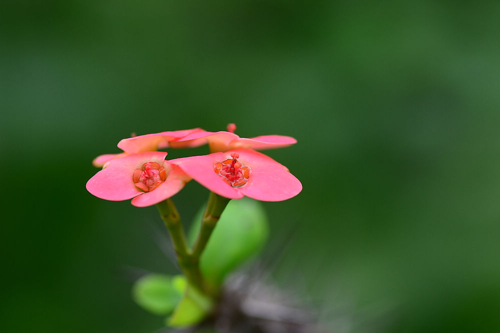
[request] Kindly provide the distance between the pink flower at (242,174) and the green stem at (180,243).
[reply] 13 mm
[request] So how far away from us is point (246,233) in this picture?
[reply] 117 mm
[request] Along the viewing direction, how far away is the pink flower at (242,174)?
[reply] 91 mm
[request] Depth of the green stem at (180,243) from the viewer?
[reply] 96 mm
